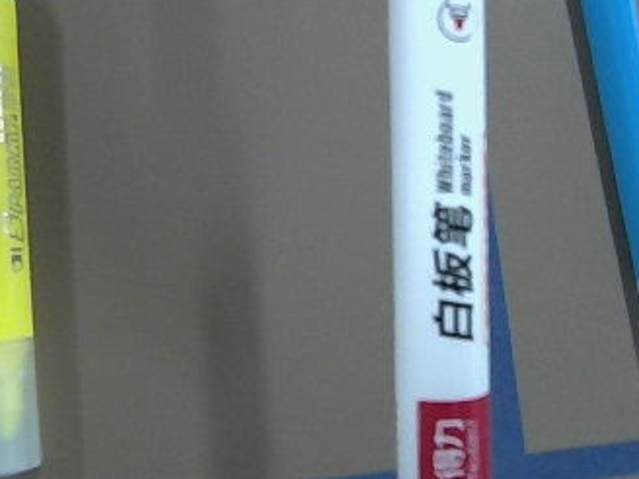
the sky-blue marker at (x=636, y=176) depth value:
10 in
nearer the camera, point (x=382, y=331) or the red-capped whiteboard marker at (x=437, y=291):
the red-capped whiteboard marker at (x=437, y=291)
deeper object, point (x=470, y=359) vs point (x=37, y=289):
point (x=37, y=289)
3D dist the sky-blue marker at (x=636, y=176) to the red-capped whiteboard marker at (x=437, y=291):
5 in
